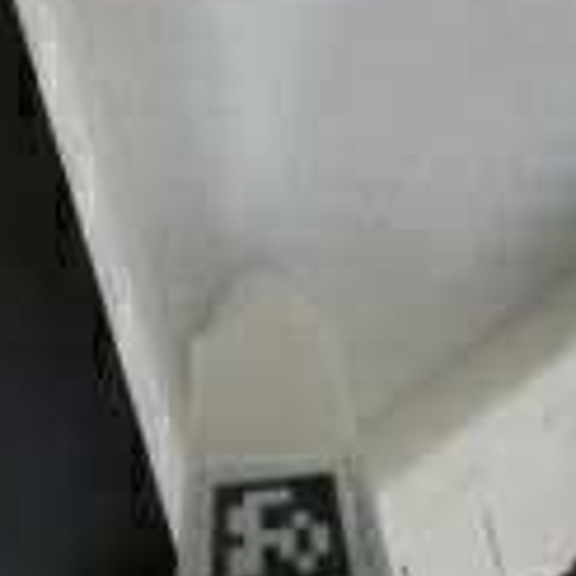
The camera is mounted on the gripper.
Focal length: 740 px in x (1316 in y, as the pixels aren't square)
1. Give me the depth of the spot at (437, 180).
approx. 0.192 metres
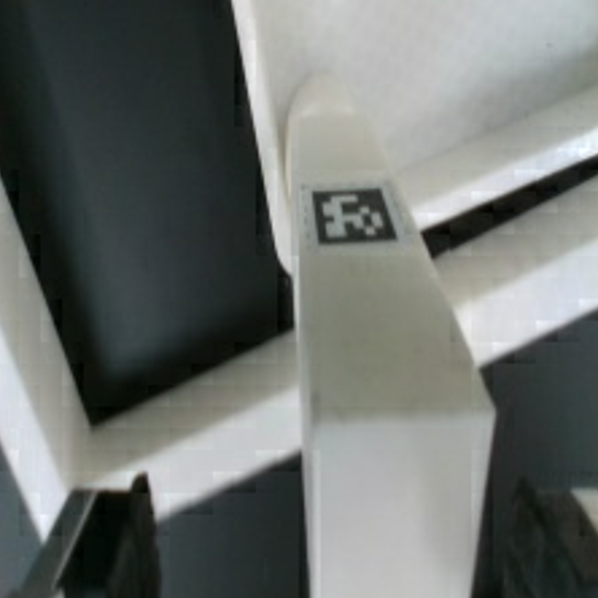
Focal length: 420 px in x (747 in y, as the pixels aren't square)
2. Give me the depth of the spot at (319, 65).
approx. 0.189 metres
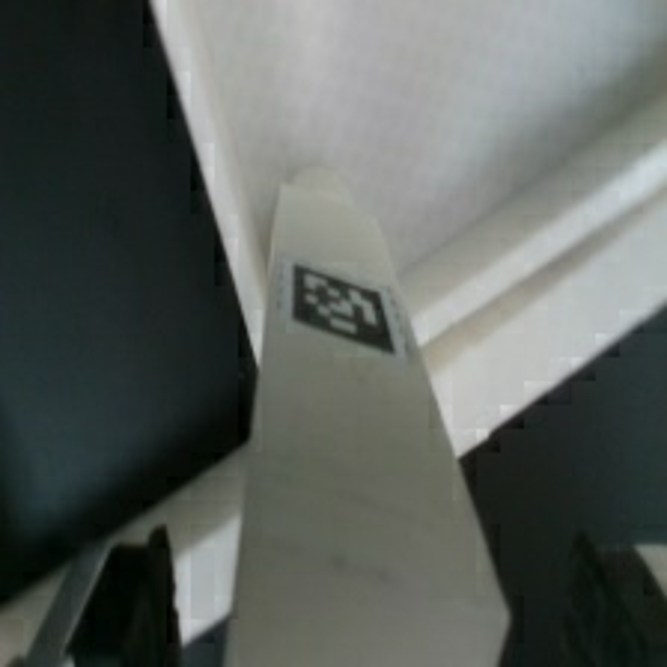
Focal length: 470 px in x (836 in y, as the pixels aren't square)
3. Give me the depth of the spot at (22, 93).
approx. 0.160 metres
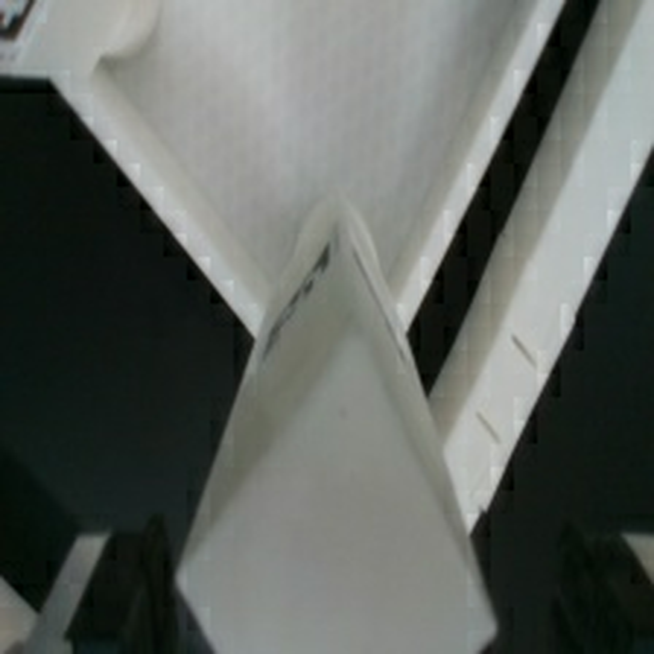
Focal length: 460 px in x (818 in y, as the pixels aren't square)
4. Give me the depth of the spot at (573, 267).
approx. 0.160 metres
